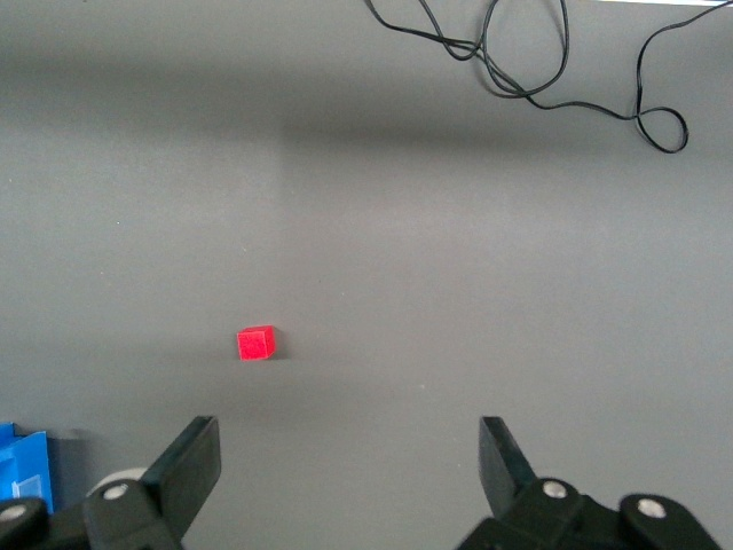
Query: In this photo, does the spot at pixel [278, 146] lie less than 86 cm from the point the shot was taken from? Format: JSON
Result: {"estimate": true}
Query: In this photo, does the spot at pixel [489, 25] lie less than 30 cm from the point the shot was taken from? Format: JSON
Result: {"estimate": false}
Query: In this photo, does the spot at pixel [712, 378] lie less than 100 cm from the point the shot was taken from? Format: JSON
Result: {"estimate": true}
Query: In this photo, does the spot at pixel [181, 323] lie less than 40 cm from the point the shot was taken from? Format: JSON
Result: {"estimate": false}
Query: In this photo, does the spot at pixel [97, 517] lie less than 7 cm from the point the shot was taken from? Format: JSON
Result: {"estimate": false}
